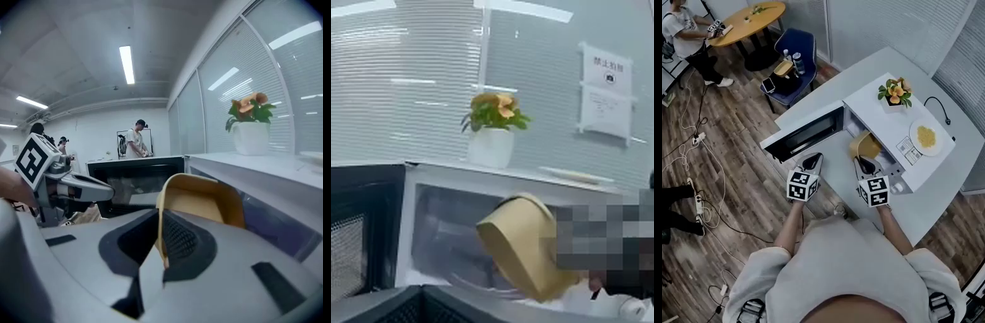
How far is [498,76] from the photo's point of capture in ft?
3.519

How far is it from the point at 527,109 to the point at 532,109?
0.029m

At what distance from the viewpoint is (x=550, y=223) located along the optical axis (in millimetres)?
190

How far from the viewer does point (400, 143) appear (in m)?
1.012

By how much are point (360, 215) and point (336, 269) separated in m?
0.071

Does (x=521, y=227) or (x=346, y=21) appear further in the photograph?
(x=346, y=21)

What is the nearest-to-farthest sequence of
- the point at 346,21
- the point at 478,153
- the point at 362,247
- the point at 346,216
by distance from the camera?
the point at 346,216
the point at 362,247
the point at 478,153
the point at 346,21

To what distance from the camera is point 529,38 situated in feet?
3.583

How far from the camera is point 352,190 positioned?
0.171 metres

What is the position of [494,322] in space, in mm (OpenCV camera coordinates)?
(4, 54, 59)

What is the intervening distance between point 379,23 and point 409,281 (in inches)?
53.61

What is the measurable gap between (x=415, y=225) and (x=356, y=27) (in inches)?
52.79

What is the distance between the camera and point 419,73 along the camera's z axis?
1022mm

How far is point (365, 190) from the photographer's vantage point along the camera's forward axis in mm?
193

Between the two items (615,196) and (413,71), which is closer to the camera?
(615,196)

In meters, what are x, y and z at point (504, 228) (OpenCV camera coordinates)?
(0.013, 0.062, 0.190)

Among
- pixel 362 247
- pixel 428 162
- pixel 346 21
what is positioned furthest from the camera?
pixel 346 21

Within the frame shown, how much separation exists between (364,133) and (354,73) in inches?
14.81

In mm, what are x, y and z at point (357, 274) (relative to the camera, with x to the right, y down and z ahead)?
(-165, 147, 197)

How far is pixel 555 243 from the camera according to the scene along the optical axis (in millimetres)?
179

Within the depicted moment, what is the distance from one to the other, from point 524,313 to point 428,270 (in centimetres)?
34.0

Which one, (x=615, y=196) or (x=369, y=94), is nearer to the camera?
(x=615, y=196)

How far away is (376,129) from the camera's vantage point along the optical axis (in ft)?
3.265
